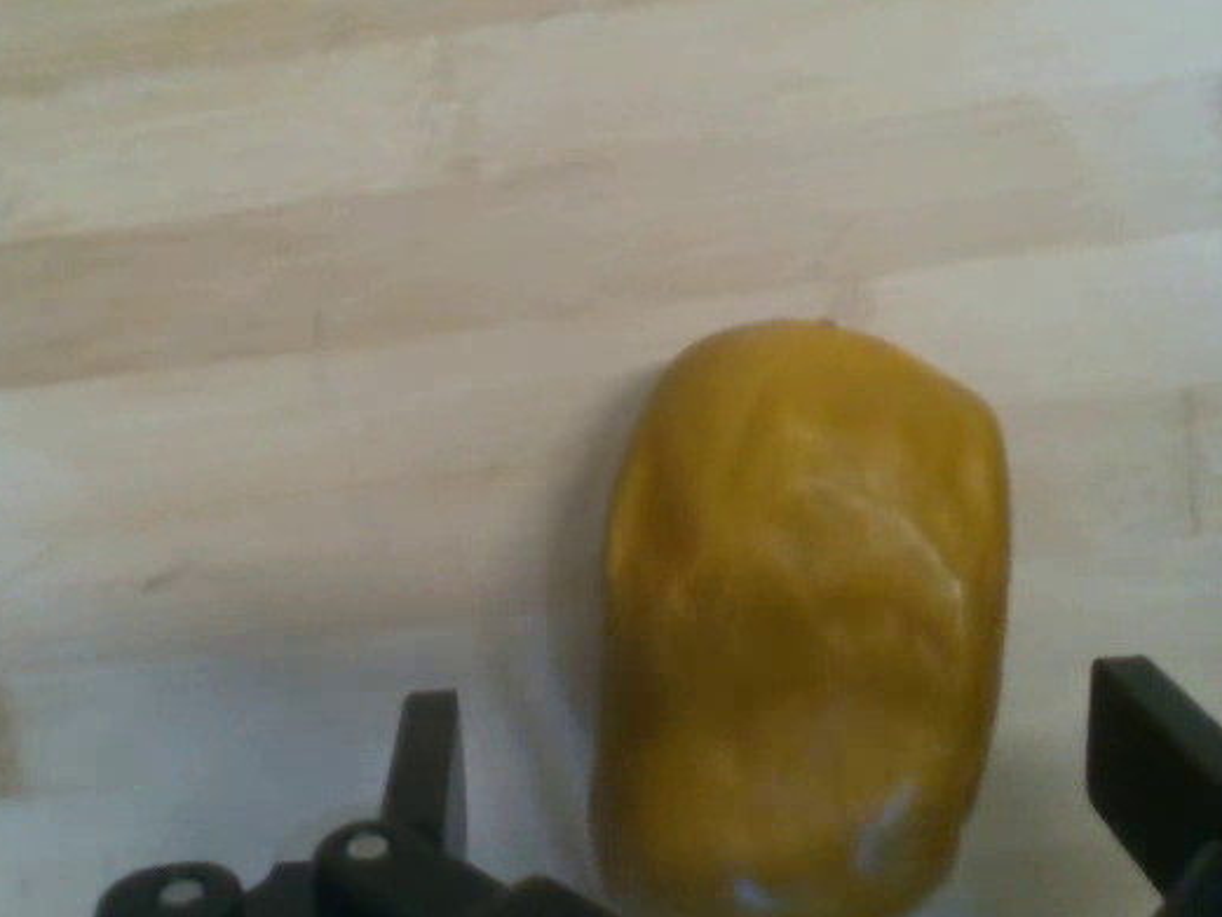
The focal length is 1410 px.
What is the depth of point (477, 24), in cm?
22.8
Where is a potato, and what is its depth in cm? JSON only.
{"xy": [808, 545], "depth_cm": 18.1}
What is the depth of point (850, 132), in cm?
22.6
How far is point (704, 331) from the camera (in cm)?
23.0
